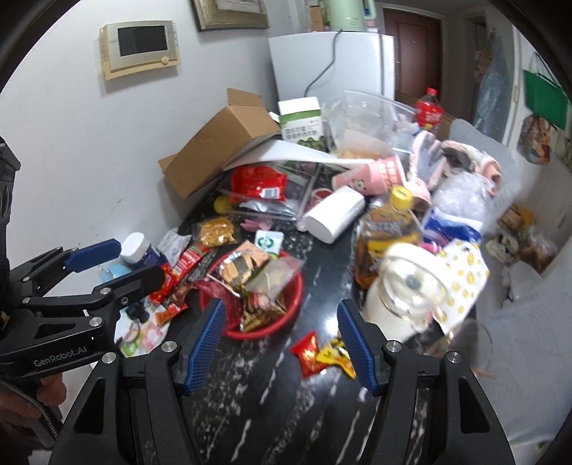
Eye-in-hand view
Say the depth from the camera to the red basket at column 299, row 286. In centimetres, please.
35 centimetres
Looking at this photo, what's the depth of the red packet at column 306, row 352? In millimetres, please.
301 millimetres
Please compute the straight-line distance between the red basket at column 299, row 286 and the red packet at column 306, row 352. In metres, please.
0.11 metres
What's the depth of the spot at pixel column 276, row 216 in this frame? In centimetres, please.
49 centimetres
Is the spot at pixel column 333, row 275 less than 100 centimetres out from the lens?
yes
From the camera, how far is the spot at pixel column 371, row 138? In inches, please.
19 inches
